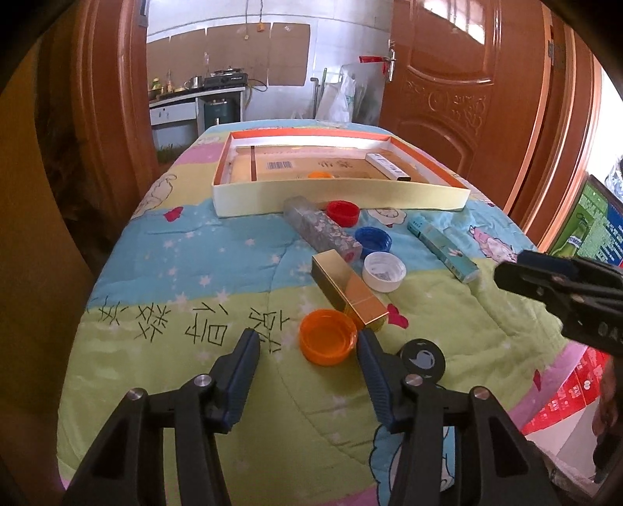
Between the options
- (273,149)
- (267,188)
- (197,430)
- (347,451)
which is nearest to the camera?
(197,430)

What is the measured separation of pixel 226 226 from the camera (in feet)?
0.641

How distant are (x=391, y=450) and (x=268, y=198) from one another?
0.206 metres

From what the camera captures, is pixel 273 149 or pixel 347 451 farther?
pixel 273 149

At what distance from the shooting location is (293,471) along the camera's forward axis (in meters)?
0.079

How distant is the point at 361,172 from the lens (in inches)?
11.68

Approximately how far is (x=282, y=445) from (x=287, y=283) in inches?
3.94

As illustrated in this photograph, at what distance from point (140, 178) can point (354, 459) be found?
0.346m

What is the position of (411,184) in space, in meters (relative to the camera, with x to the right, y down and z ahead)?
(0.107, -0.092, 0.222)

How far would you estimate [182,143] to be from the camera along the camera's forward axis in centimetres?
159.6

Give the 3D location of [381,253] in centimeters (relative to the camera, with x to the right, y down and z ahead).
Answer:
(5.3, -1.3, 17.0)

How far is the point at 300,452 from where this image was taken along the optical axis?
8.6cm

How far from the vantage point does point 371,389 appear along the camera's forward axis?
0.090 m

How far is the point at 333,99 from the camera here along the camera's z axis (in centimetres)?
124.9

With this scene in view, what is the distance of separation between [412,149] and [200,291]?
0.386 meters

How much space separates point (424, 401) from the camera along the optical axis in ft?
0.205

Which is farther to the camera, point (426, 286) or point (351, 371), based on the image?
point (426, 286)

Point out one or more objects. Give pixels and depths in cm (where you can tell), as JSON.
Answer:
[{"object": "black disc", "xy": [423, 358], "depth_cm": 11.2}, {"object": "blue cap", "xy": [373, 239], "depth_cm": 19.2}, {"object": "clear patterned box", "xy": [321, 232]}, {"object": "red cap", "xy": [343, 213], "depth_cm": 21.9}, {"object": "gold box", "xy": [351, 292], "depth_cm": 13.5}, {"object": "white cap", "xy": [384, 271], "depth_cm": 16.0}]
